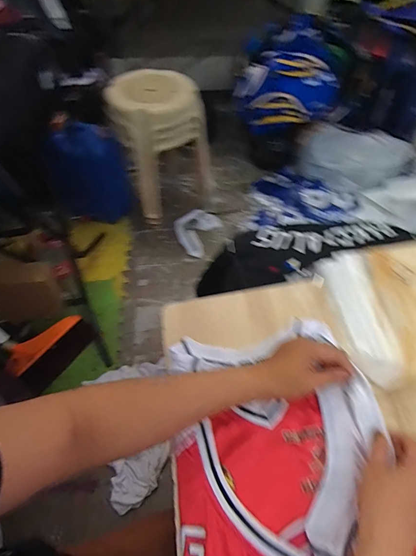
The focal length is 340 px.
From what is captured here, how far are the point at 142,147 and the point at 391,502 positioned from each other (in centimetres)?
126.5

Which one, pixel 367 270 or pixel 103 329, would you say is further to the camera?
pixel 103 329

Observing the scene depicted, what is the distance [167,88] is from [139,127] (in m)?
0.175

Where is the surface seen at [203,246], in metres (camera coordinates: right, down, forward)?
(-0.018, -0.136, 1.479)

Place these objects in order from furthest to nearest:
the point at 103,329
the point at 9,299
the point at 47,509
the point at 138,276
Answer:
the point at 138,276, the point at 103,329, the point at 9,299, the point at 47,509

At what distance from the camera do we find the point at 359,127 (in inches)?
60.30

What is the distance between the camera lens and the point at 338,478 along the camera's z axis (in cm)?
38.1

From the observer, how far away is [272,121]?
57.60 inches

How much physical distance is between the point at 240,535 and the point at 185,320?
277 mm

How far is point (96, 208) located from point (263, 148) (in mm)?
856

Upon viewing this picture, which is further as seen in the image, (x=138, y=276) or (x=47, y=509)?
(x=138, y=276)

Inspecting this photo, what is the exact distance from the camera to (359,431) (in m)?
0.401

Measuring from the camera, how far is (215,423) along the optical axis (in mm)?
431

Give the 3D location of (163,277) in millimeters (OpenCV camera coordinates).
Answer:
(-179, -3, 1377)

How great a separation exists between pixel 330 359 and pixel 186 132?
1069mm

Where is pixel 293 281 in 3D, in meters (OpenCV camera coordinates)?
(0.138, 0.006, 0.549)

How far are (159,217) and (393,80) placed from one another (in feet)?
3.773

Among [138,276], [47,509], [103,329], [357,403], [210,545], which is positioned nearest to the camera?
[210,545]

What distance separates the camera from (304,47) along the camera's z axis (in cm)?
137.4

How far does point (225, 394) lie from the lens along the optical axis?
0.397 m

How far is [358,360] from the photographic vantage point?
17.13 inches

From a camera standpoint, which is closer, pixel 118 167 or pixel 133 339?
pixel 133 339

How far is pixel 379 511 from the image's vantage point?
31.6cm
